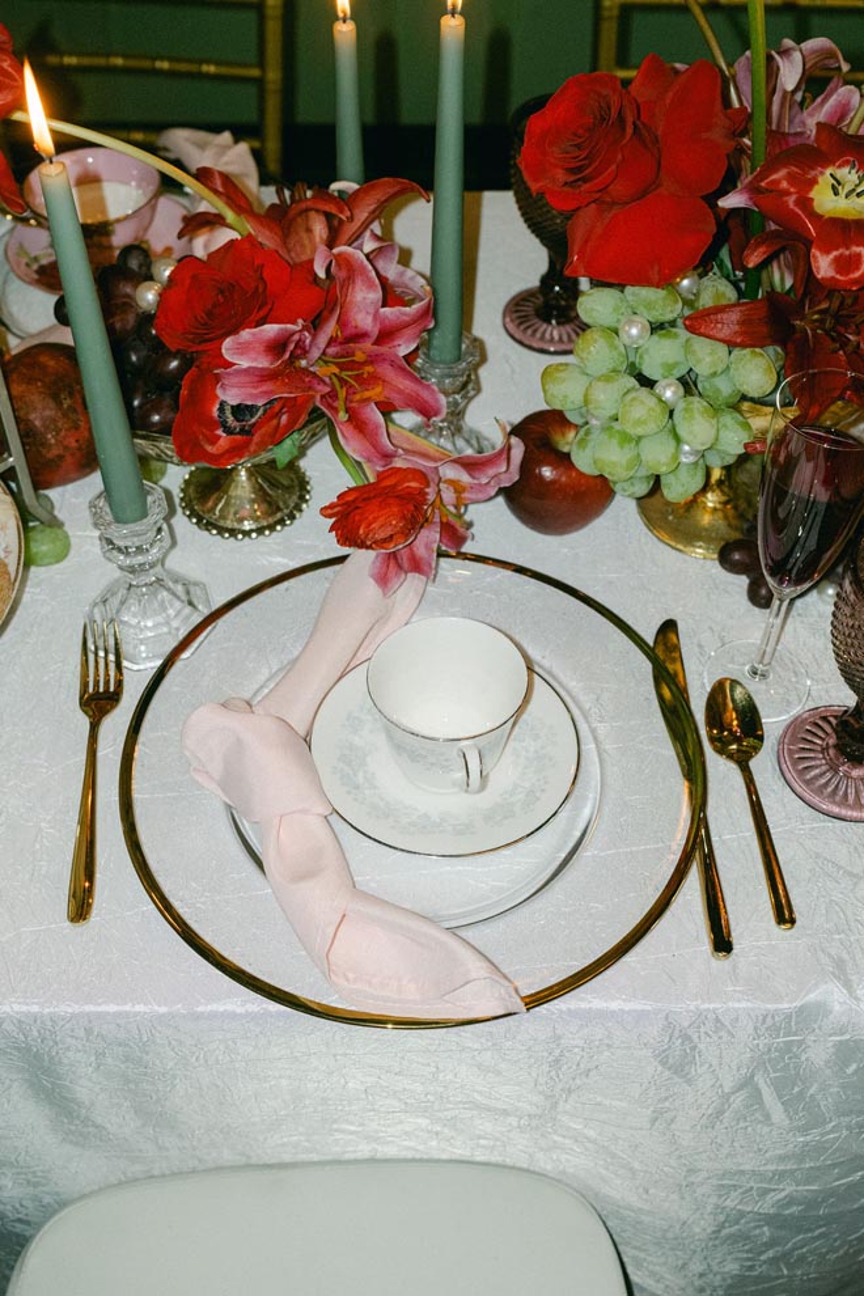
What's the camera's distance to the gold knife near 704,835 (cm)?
About 101.8 cm
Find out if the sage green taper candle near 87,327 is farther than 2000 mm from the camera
No
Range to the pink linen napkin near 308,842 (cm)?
About 97.6 cm
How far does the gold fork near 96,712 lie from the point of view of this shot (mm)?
About 1077 mm
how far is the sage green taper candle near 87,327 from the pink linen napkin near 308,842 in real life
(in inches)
About 12.1 in
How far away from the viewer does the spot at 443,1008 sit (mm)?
About 919 mm
